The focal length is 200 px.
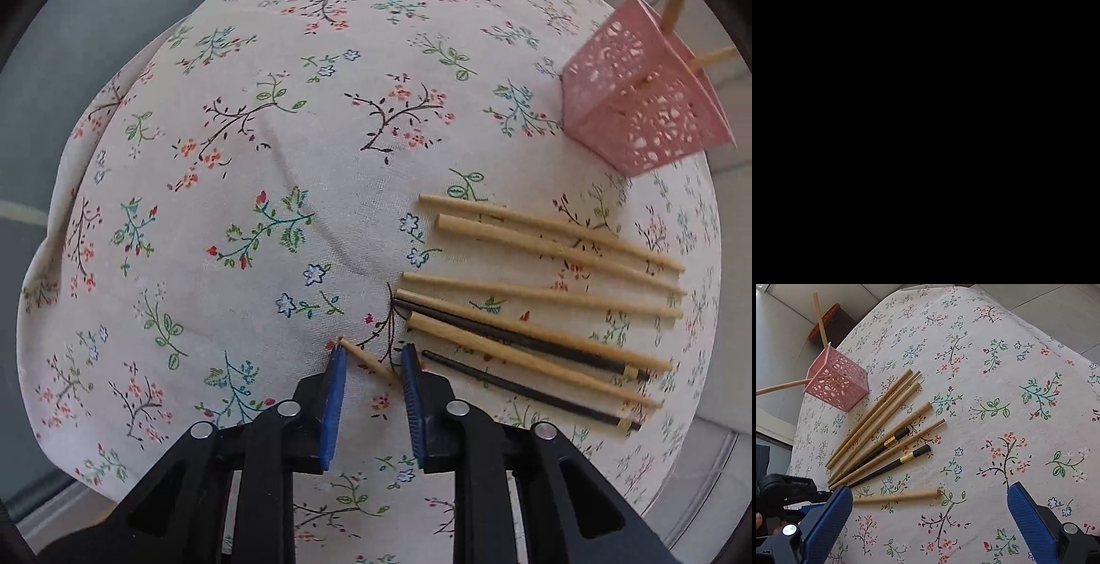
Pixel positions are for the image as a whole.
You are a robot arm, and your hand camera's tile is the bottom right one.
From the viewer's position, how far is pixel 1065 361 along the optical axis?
175 mm

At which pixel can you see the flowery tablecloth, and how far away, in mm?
(1033,411), 177 mm

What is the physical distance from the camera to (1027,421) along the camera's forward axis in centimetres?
17.8

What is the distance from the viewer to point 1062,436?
5.99 inches

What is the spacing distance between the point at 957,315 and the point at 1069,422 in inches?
9.51

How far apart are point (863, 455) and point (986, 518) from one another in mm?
197

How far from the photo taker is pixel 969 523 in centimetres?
17.2

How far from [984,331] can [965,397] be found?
4.13 inches

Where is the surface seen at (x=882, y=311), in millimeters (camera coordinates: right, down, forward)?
(-118, -294, 467)

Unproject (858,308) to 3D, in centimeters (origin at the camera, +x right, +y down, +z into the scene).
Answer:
(-43.3, -72.1, 107.1)

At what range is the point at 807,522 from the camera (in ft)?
0.235

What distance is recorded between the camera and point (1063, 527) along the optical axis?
6.3 cm

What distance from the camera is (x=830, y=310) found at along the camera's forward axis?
97.0cm

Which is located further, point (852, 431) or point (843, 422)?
point (843, 422)

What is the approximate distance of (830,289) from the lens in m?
0.899

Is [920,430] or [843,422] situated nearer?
[920,430]

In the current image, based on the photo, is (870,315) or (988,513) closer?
(988,513)

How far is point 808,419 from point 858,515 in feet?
1.242
